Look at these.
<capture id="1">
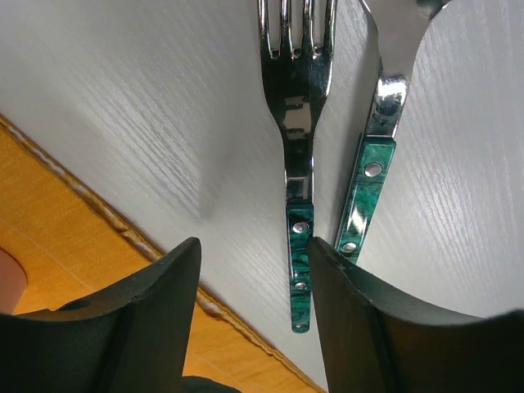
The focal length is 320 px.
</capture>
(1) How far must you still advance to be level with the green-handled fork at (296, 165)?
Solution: 1.3 centimeters.
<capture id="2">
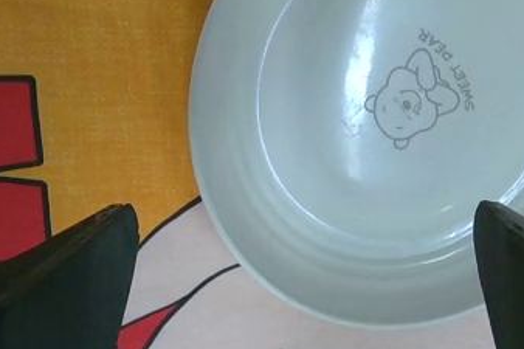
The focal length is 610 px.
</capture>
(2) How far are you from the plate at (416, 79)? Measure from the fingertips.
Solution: 12.4 centimeters.
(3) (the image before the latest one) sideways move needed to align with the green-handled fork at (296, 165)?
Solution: Right 1.8 centimeters.
